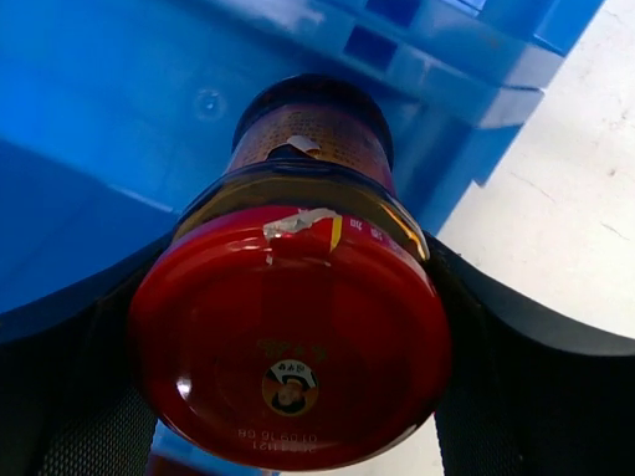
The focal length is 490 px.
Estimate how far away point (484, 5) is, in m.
0.205
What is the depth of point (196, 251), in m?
0.089
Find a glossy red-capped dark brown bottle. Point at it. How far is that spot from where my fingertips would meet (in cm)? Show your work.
Where the fingertips would meet: at (301, 239), depth ≈ 14.9 cm
Glossy red-capped dark brown bottle: at (290, 329), depth ≈ 9.3 cm
Ahead = object depth - fingertip depth = 9.3 - 14.9 = -5.6 cm
Right of the fingertips ≈ 0.0 cm
Down from the fingertips ≈ 1.1 cm
Total distance = √(ahead² + right² + down²) = √((-5.6)² + 0.0² + 1.1²) = 5.7 cm
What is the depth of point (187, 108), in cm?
23.5
